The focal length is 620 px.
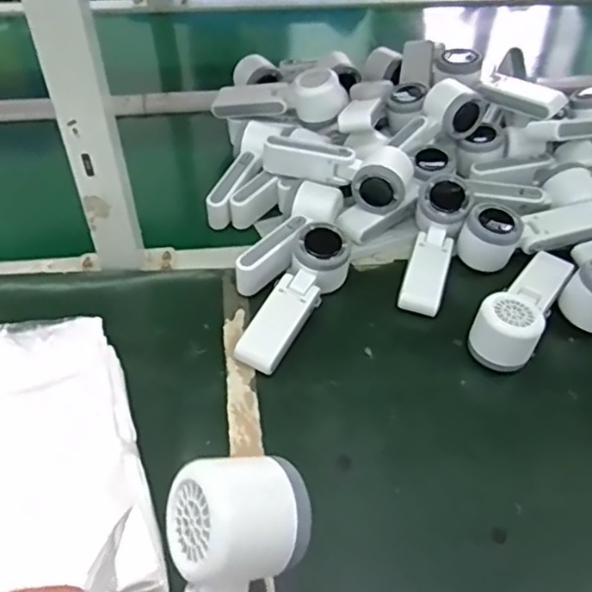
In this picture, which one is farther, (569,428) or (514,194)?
(514,194)

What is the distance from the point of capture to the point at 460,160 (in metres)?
0.748

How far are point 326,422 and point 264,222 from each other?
27.9cm

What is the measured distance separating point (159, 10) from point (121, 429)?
0.901 meters

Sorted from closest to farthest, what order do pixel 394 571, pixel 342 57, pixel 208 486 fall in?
pixel 208 486
pixel 394 571
pixel 342 57

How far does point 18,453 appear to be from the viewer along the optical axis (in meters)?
0.449

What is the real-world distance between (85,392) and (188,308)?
15.4 cm

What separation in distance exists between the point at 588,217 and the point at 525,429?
26.6 centimetres

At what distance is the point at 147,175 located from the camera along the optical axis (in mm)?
1177

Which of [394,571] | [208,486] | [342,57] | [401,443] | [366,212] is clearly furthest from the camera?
[342,57]

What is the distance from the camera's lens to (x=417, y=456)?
52.9 centimetres

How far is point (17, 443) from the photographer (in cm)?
45.1

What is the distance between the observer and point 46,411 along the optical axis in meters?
0.463

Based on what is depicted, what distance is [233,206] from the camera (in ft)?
2.287

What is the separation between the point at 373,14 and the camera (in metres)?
1.326

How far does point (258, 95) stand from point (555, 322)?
1.465 feet

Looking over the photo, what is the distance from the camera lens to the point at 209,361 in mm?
581

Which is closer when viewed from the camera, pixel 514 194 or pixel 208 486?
pixel 208 486

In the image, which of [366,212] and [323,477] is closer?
[323,477]

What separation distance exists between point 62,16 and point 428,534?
0.481 meters

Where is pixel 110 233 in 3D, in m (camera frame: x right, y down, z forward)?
(-0.182, -0.061, 0.610)

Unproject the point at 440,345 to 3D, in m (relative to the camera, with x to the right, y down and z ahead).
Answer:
(0.142, 0.048, 0.608)

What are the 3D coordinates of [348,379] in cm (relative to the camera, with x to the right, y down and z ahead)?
(4.8, 7.7, 57.2)
